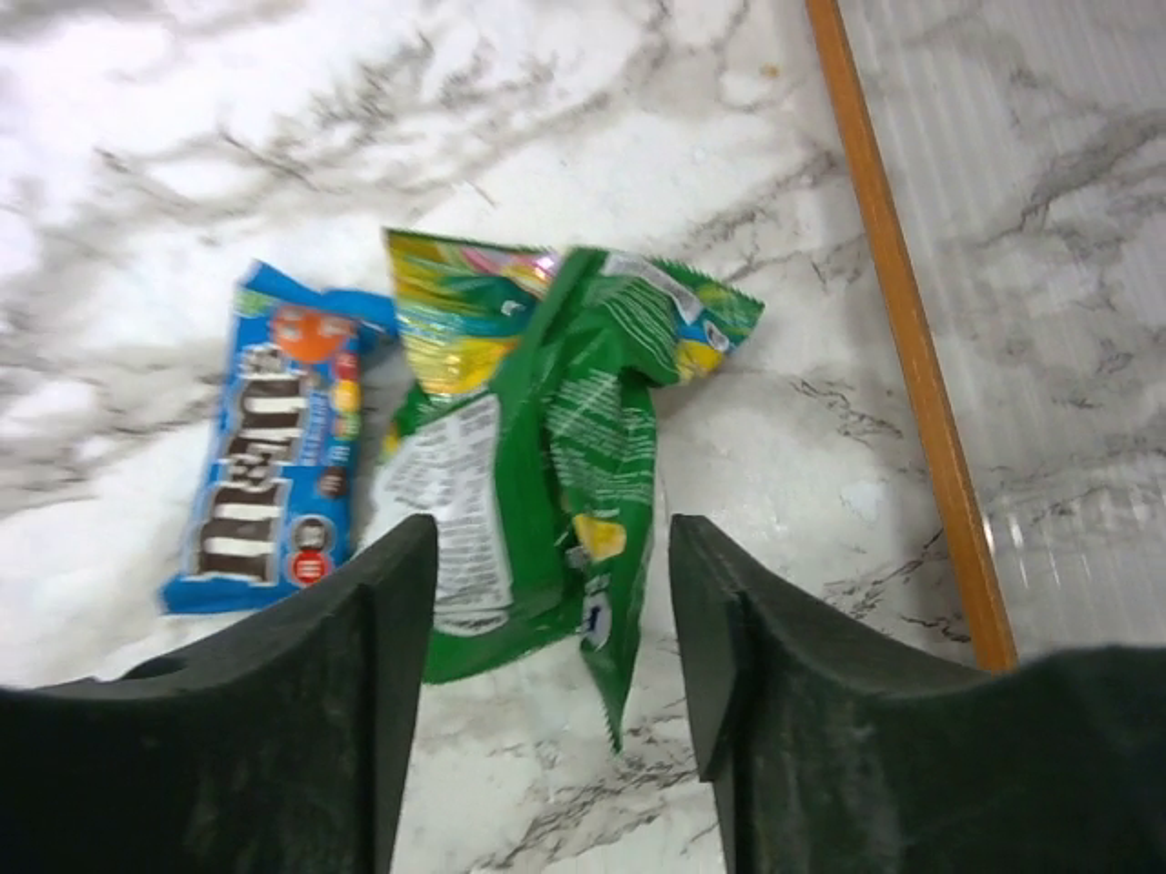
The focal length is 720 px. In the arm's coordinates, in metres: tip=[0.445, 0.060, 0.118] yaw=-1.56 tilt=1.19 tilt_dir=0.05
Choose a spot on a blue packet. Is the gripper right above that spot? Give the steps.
Blue packet: pixel (274, 456)
Spot straight below the gripper: (578, 564)
Error right in the image: about -0.103 m
Error up in the image: about 0.039 m
Image right, in the arm's axes = (cos(yaw), sin(yaw)) = (cos(-1.56), sin(-1.56)) = (0.011, -1.000)
Image up, in the arm's axes = (-sin(yaw), cos(yaw)) = (1.000, 0.011)
Move = error right * image right + error up * image up = -0.103 * (0.011, -1.000) + 0.039 * (1.000, 0.011) = (0.038, 0.103) m
Target = tip + move = (0.445, 0.060) + (0.038, 0.103) = (0.483, 0.163) m
Distance to move = sqrt(0.038^2 + 0.103^2) = 0.110 m
Lined up (within 0.02 m)? 0.110 >= 0.02, so no
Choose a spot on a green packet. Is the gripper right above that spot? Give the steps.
Green packet: pixel (547, 492)
Spot straight below the gripper: (578, 564)
Error right in the image: about -0.008 m
Error up in the image: about 0.019 m
Image right, in the arm's axes = (cos(yaw), sin(yaw)) = (cos(-1.56), sin(-1.56)) = (0.011, -1.000)
Image up, in the arm's axes = (-sin(yaw), cos(yaw)) = (1.000, 0.011)
Move = error right * image right + error up * image up = -0.008 * (0.011, -1.000) + 0.019 * (1.000, 0.011) = (0.019, 0.008) m
Target = tip + move = (0.445, 0.060) + (0.019, 0.008) = (0.464, 0.068) m
Distance to move = sqrt(0.019^2 + 0.008^2) = 0.021 m
Lined up (within 0.02 m)? 0.021 >= 0.02, so no
